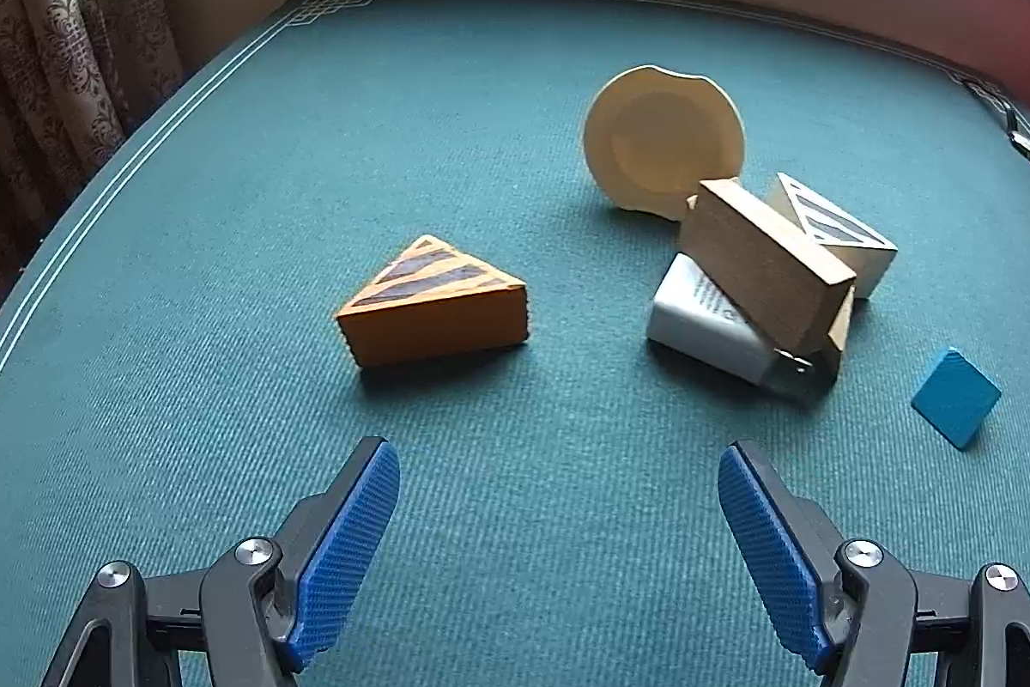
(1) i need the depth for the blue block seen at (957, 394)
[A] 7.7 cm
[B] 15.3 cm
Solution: B
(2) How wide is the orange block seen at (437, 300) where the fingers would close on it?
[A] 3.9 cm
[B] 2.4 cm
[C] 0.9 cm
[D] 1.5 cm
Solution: A
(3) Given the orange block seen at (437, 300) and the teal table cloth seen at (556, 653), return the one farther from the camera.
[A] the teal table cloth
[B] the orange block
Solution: B
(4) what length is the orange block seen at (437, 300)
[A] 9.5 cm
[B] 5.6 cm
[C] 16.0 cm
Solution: B
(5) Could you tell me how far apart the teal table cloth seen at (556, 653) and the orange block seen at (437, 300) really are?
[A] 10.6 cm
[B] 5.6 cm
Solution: A
